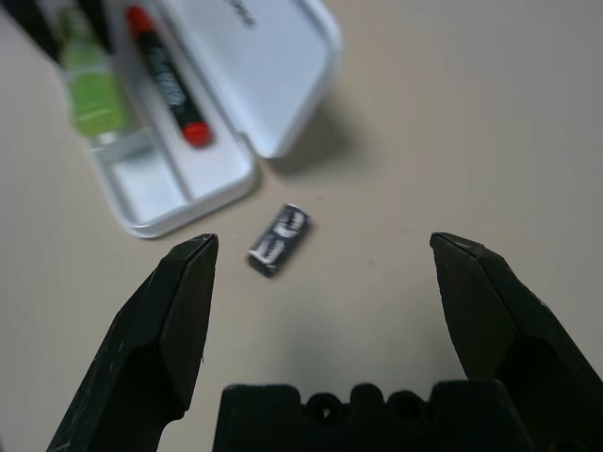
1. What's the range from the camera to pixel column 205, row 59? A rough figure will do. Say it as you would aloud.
twenty-five centimetres
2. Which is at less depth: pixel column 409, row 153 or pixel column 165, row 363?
pixel column 165, row 363
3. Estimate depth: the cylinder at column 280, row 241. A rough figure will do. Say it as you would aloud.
twenty-one centimetres
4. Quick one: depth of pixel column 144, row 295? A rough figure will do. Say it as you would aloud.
nine centimetres
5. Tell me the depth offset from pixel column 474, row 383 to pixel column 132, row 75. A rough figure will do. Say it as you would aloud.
twenty centimetres
